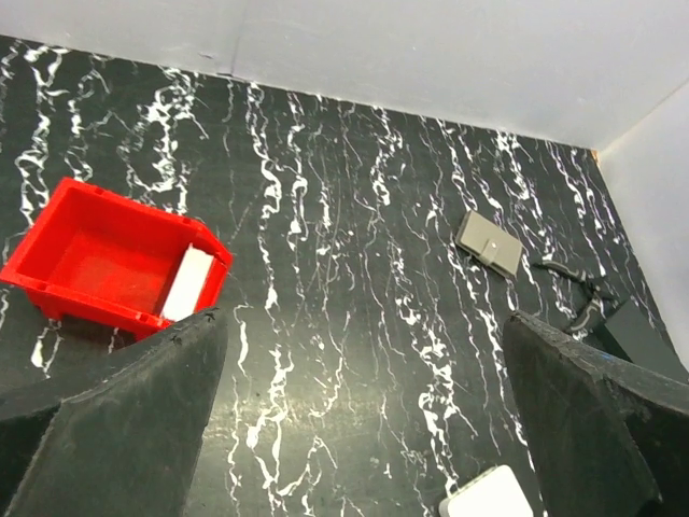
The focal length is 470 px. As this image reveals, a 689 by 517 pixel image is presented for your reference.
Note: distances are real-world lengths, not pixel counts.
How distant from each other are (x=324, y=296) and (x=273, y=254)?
0.084 meters

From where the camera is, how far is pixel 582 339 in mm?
722

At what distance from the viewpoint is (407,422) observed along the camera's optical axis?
1.846 feet

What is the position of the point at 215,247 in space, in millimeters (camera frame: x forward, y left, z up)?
(518, 140, 12)

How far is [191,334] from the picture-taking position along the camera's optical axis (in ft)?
0.405

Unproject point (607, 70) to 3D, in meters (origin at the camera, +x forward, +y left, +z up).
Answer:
(0.790, -0.463, 0.331)

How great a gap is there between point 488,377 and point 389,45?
50.7cm

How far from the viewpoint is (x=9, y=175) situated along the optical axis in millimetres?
537

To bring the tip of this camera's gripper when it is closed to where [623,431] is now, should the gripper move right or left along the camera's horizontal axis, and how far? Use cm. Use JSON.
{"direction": "right", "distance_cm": 4.2}

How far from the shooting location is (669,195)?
0.849 m

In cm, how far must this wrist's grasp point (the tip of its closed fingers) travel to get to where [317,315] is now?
44.3

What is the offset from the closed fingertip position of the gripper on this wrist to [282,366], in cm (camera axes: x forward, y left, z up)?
(39.4, 7.7, -10.6)

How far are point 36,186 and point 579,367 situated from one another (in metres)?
0.606

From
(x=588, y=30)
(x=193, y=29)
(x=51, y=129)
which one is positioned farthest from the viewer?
(x=588, y=30)

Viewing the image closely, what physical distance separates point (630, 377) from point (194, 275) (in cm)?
46.3

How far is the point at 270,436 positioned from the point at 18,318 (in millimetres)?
279

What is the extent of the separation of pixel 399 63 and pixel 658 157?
0.557 metres

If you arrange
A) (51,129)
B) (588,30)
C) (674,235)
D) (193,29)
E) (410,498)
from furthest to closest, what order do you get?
(674,235)
(588,30)
(193,29)
(51,129)
(410,498)

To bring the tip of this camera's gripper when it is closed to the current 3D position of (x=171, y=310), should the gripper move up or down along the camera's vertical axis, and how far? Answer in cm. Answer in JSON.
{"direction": "down", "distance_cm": 3.3}

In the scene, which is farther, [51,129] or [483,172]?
[483,172]

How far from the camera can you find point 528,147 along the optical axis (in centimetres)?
90.6

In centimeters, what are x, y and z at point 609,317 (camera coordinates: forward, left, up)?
(73.4, -43.5, -9.6)

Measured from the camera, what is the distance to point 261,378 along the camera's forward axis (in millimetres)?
528

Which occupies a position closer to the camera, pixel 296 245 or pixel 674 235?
pixel 296 245

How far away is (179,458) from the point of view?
0.383ft

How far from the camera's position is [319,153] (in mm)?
708

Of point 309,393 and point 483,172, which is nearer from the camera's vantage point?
point 309,393
